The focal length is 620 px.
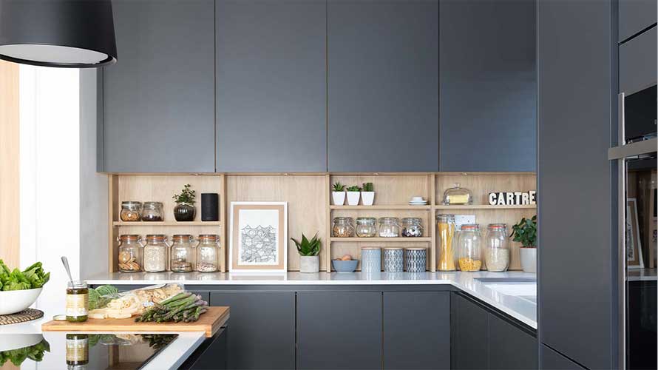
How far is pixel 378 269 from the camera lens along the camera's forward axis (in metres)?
3.97

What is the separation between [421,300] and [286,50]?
1722mm

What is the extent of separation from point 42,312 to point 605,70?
2097 mm

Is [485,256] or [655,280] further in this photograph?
[485,256]

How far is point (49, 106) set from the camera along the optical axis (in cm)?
361

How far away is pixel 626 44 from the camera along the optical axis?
1.50 metres

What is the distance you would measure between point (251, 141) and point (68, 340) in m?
2.11

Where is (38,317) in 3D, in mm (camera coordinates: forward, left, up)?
(2285, 1076, -491)

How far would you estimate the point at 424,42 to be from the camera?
12.6 feet

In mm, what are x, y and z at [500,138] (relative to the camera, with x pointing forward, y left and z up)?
(3816, -1062, 286)

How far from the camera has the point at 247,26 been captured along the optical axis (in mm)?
3824

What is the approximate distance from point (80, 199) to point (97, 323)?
173cm

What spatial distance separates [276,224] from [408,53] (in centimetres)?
141

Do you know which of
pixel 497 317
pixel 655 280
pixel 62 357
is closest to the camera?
pixel 655 280

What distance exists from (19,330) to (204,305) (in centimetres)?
63

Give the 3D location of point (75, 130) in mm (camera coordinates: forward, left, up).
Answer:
(3600, 1480, 317)

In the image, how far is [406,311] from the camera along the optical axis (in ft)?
11.9

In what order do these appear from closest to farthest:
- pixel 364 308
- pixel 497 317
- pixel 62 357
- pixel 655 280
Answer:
pixel 655 280 < pixel 62 357 < pixel 497 317 < pixel 364 308

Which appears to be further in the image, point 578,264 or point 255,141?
point 255,141

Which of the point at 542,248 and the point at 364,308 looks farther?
the point at 364,308

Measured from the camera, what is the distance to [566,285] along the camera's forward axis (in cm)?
179

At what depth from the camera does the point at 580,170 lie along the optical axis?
172 centimetres

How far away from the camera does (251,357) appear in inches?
143
